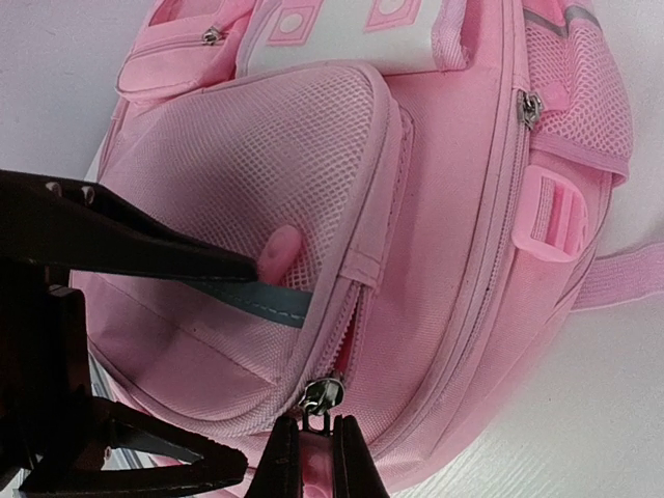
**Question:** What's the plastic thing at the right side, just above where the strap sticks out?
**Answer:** It's a pink plastic buckle.

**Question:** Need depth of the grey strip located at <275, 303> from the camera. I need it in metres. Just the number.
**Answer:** 0.105

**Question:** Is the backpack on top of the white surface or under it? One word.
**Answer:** on

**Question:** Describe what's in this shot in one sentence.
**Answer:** A black robotic gripper is reaching over a pink backpack with zippers and mesh pockets, lying on a white surface.

